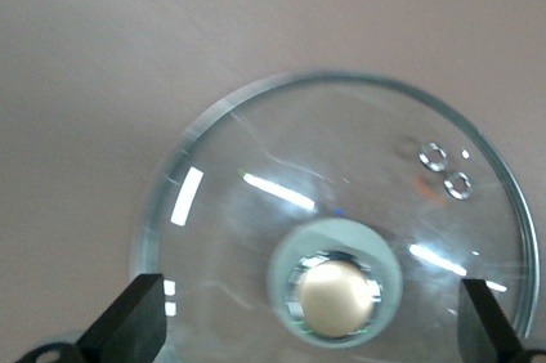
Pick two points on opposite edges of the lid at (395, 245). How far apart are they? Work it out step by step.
Physical span ≈ 24.4 cm
Endpoints: (139, 245), (536, 245)
Span in pixels = 536 − 139 = 397 px
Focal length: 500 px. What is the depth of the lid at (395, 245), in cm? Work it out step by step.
Depth = focal length × physical span / span in pixels = 500 × 24.4 / 397 = 30.7 cm
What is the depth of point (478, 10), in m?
0.310
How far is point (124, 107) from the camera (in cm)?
31.0
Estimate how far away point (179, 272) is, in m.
0.306
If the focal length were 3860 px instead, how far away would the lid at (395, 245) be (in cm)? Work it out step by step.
Depth = focal length × physical span / span in pixels = 3860 × 24.4 / 397 = 237.2 cm
